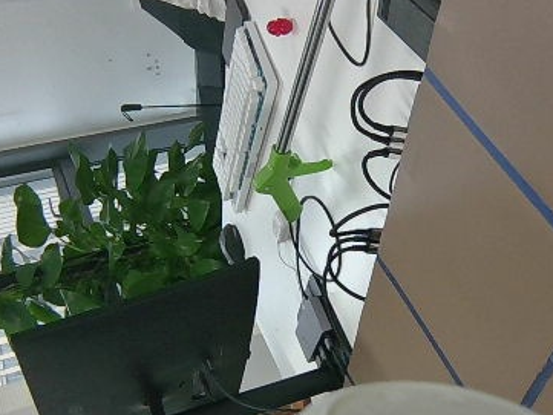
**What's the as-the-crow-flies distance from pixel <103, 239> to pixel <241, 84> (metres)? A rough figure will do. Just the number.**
1.94

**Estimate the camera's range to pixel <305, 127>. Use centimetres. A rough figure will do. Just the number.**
105

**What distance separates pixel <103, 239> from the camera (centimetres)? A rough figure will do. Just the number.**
299

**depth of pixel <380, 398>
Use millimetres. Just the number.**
133

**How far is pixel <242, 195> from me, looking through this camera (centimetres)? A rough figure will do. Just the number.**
141

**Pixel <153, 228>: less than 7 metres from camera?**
yes

